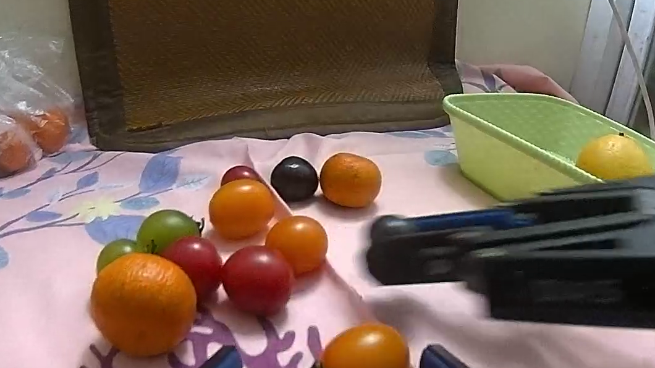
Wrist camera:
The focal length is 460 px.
(1) Wiping the photo from its right edge toward its left edge, which gets reached sooner, the orange located at column 142, row 301 or the yellow lemon located at column 612, row 156? Return JSON.
Solution: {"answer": "the yellow lemon"}
(2) Which of the two gets the larger horizontal pixel coordinate, the red tomato located at column 259, row 279 or the yellow lemon located at column 612, row 156? Return JSON.
Solution: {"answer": "the yellow lemon"}
(3) Would the yellow lemon located at column 612, row 156 need a longer hook than the orange located at column 142, row 301 to pull it in to the camera? Return JSON.
Solution: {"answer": "yes"}
(4) Someone told to hand over the left one of the red tomato located at column 259, row 279 and the orange located at column 142, row 301, as seen in this photo, gives the red tomato located at column 259, row 279. Was that wrong? Return JSON.
Solution: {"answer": "yes"}
